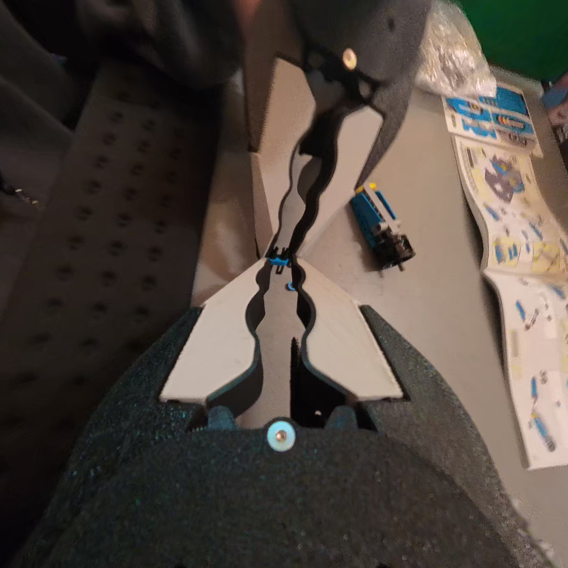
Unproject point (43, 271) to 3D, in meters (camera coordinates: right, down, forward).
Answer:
(-0.147, -0.008, 0.146)

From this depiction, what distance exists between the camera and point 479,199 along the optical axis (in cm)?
27.8

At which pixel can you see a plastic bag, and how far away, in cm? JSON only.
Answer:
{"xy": [455, 52], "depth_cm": 28.2}

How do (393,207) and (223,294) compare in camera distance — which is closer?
(223,294)

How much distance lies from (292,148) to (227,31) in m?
0.121

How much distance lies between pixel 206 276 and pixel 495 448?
11.50 inches

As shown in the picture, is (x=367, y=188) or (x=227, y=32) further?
(x=367, y=188)

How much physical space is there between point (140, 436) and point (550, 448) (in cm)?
34.7

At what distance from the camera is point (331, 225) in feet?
0.762

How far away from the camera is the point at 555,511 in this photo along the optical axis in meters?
0.208

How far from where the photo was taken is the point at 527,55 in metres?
0.367

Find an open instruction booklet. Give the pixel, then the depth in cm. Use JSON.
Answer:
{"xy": [522, 245], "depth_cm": 26.5}

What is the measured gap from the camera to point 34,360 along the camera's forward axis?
13.4 centimetres

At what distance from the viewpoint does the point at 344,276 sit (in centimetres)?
22.1

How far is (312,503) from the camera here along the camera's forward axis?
0.042m

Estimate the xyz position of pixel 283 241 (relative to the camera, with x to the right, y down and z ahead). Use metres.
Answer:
(0.000, -0.038, 0.210)

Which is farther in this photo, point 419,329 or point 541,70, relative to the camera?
point 541,70

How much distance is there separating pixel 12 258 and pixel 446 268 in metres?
0.355

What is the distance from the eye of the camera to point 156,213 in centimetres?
17.4
